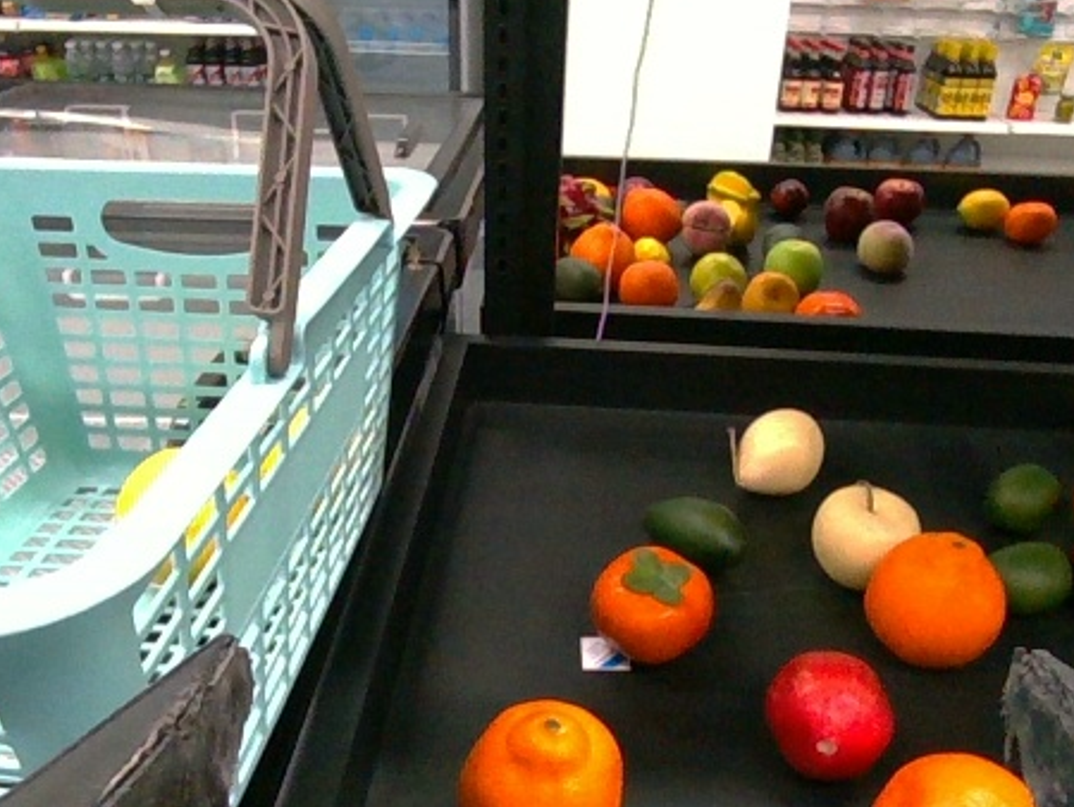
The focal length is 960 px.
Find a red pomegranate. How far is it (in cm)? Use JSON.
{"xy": [829, 712], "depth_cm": 57.7}
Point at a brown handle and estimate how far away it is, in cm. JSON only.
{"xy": [280, 216], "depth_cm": 29.7}
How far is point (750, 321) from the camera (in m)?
1.096
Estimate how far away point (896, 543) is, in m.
0.728
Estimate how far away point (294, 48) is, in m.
0.300
